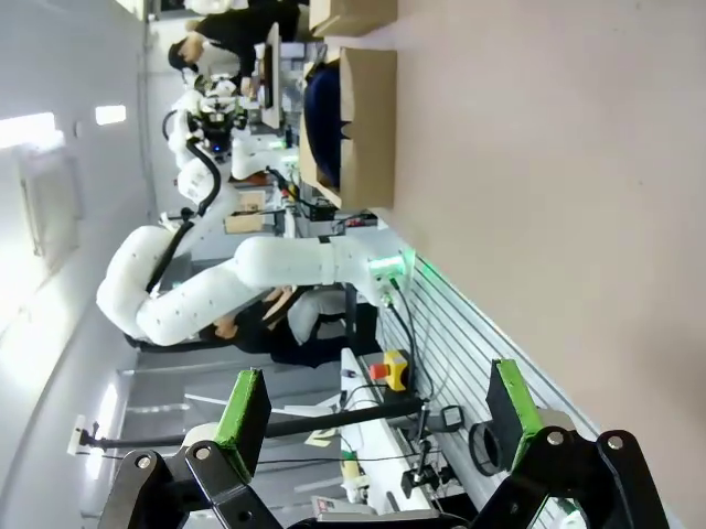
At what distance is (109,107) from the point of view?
353.5 cm

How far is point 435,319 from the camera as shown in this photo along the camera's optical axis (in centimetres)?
82.6

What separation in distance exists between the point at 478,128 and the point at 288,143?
2.427 m

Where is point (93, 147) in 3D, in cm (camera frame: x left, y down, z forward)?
(248.3, -119.5, 314.7)

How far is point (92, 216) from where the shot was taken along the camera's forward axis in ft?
10.161

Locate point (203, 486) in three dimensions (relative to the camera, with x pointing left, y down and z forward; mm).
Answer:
(39, 56, 89)

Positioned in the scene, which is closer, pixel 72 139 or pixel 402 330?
pixel 402 330

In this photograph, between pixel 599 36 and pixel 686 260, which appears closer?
pixel 686 260

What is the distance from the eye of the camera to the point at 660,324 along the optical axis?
200 millimetres

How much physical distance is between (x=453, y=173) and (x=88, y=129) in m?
3.870

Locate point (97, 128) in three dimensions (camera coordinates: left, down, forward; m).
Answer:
(2.540, -1.430, 3.249)

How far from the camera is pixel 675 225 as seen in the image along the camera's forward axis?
0.182 metres

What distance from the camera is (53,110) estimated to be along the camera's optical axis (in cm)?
232.4

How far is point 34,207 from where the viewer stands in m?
2.077

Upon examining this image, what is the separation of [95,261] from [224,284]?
10.188 ft

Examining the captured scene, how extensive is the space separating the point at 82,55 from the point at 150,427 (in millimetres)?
3564

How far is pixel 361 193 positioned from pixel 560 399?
41.2cm

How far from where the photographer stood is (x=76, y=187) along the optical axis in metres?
2.765

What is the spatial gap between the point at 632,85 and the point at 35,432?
2.948 metres

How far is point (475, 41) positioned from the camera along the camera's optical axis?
34.4cm

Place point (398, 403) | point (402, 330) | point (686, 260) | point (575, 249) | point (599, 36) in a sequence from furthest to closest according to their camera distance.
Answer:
point (402, 330) > point (398, 403) > point (575, 249) > point (599, 36) > point (686, 260)

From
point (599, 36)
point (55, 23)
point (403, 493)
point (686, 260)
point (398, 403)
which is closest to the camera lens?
point (686, 260)

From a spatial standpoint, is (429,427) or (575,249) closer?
(575,249)
